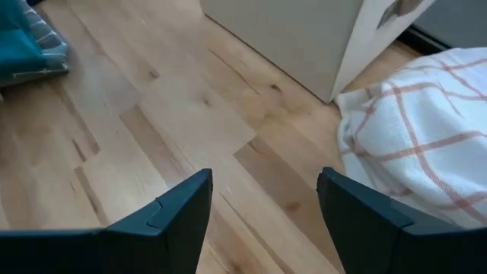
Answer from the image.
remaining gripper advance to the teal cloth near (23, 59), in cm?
around 27.1 cm
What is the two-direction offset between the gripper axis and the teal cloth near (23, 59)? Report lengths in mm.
left: 329 mm, then up: 38 mm
